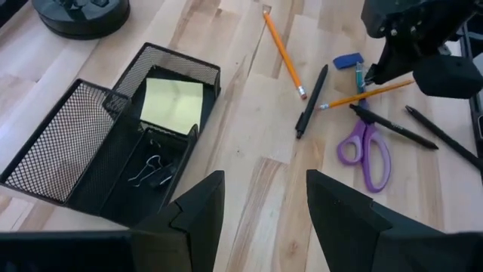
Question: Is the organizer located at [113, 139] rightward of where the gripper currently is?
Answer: No

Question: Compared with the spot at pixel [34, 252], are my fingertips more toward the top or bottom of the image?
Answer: Top

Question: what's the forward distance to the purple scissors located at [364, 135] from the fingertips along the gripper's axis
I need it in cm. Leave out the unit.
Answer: 22.9

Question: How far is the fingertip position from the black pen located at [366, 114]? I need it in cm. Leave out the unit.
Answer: 29.9

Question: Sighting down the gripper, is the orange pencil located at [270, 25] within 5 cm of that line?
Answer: No

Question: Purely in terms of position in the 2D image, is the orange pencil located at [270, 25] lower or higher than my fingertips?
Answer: Higher

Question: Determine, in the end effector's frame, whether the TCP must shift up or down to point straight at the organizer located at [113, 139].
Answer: down

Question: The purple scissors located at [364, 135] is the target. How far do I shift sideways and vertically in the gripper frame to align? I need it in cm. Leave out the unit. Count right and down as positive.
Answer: 16.0, 5.9

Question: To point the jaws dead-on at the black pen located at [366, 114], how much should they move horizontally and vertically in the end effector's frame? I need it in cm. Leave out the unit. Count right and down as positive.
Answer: 16.6, 3.3

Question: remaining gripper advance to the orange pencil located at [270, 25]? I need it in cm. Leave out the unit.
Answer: 35.4

